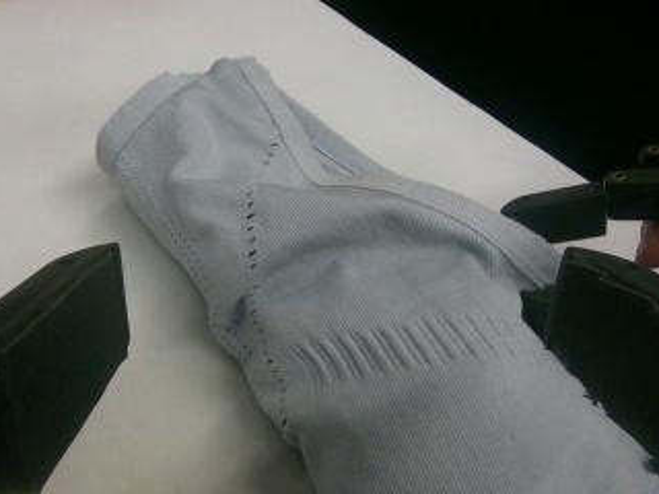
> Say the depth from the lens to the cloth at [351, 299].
Approx. 15.1 cm
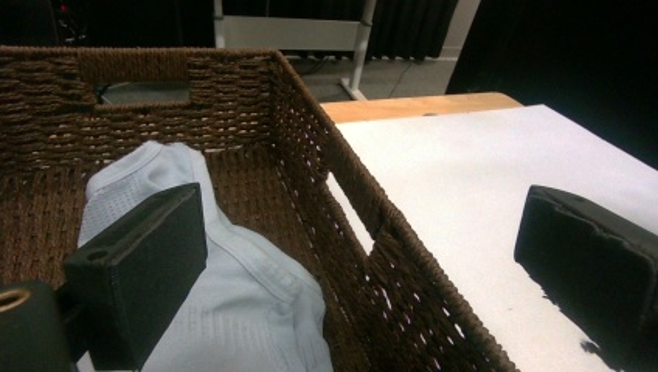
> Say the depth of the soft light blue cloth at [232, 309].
Approx. 18.3 cm
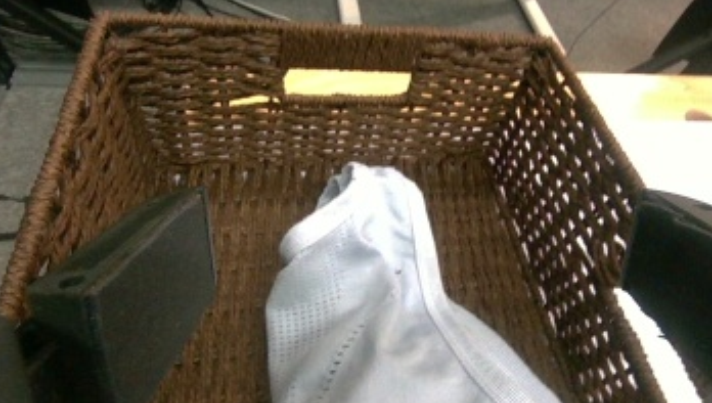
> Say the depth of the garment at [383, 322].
Approx. 21.8 cm
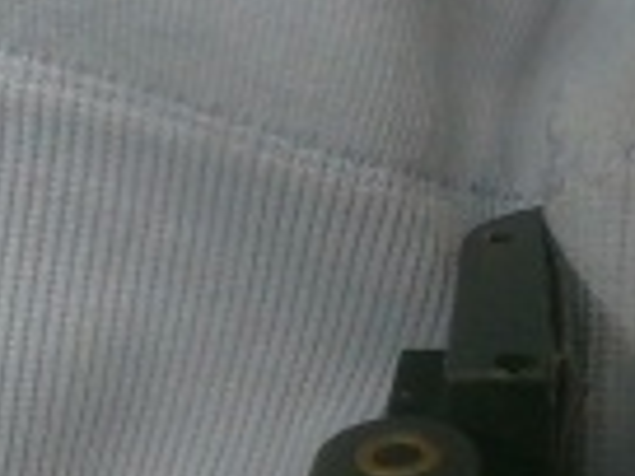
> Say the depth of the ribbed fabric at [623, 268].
Approx. 8.9 cm
